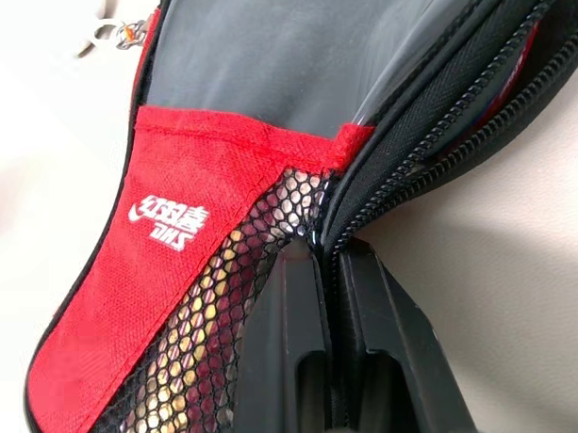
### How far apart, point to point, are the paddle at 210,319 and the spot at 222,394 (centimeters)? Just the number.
1.8

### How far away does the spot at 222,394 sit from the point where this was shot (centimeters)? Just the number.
8.6

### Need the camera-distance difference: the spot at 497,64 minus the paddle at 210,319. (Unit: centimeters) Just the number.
-2.0

